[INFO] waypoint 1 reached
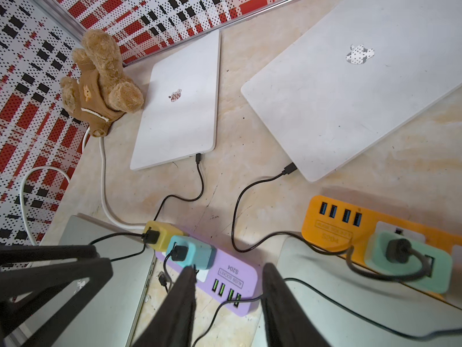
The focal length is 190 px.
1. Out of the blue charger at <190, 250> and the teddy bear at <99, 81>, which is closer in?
blue charger
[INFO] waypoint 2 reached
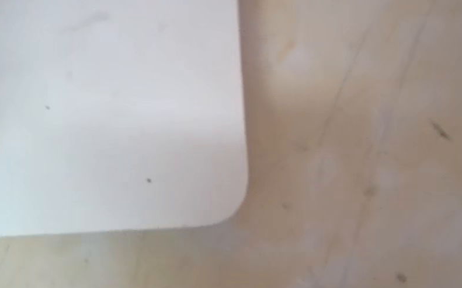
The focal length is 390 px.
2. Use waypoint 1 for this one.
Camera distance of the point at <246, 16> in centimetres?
45.9
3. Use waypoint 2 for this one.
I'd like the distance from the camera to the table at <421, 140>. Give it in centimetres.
9.9
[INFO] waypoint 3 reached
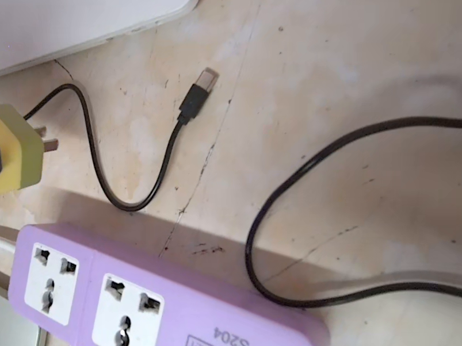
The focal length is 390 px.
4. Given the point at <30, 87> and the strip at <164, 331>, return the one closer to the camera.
strip at <164, 331>
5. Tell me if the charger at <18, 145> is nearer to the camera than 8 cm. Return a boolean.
False
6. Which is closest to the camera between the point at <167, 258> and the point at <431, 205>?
point at <431, 205>
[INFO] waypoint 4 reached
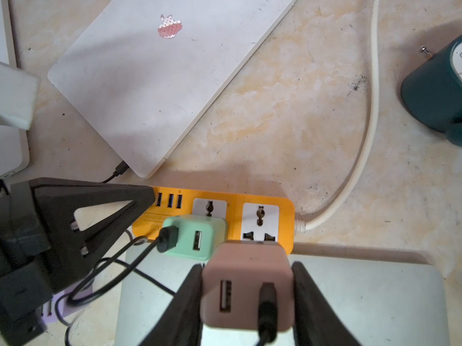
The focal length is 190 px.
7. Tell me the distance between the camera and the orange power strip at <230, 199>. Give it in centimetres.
18.8
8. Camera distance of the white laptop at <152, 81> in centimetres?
24.8
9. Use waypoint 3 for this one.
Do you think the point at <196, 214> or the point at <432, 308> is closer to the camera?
point at <432, 308>
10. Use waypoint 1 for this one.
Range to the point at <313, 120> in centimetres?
27.0
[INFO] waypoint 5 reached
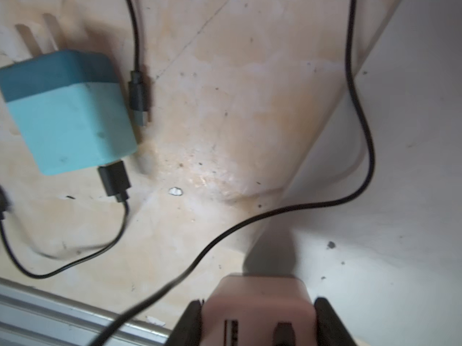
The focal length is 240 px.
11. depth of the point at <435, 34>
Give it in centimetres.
8.7
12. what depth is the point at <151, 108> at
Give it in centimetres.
13.2
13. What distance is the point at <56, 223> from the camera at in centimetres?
16.8
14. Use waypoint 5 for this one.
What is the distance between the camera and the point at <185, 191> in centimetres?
14.3
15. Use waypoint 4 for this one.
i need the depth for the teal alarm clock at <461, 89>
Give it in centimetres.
14.1
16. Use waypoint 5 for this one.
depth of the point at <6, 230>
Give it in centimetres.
17.8
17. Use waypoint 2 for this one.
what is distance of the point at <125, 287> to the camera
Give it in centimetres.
10.0
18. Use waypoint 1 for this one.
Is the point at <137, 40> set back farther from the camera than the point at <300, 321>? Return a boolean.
True
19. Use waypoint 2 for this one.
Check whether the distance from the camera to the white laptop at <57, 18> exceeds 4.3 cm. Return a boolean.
True
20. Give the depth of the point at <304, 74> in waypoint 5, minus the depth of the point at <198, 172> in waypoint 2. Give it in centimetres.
2.4
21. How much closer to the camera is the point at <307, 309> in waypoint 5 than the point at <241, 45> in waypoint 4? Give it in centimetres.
15.3
